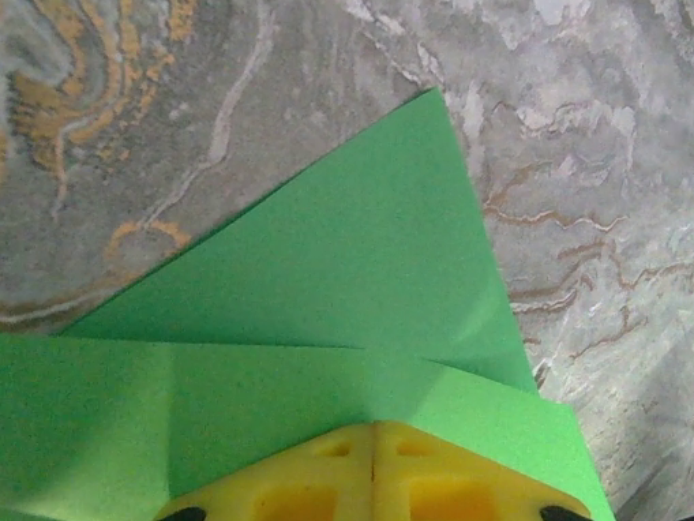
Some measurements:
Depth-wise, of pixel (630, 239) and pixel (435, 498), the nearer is pixel (435, 498).
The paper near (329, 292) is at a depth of 0.08 m.
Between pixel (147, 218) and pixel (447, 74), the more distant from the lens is pixel (447, 74).
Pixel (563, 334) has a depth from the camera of 0.13 m.
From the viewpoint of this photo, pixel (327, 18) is 0.07 m away.
